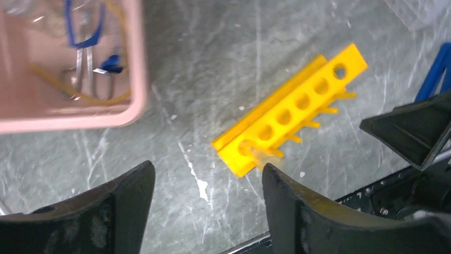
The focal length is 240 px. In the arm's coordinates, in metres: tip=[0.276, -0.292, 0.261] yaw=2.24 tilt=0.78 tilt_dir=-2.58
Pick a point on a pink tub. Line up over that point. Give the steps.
Pink tub: pixel (25, 105)
Going straight down, the gripper lands at: (198, 130)
Error right in the picture: about -0.246 m
Error up in the picture: about 0.036 m
Picture right, in the arm's axes = (cos(yaw), sin(yaw)) = (cos(2.24), sin(2.24)) = (-0.620, 0.784)
Picture up, in the arm's axes = (-sin(yaw), cos(yaw)) = (-0.784, -0.620)
Move = error right * picture right + error up * picture up = -0.246 * (-0.620, 0.784) + 0.036 * (-0.784, -0.620) = (0.124, -0.215) m
Goal = tip + move = (0.276, -0.292) + (0.124, -0.215) = (0.400, -0.507) m
Length of the move = sqrt(0.124^2 + (-0.215)^2) = 0.248 m
Lined up already (within 0.02 m)? 0.248 >= 0.02, so no
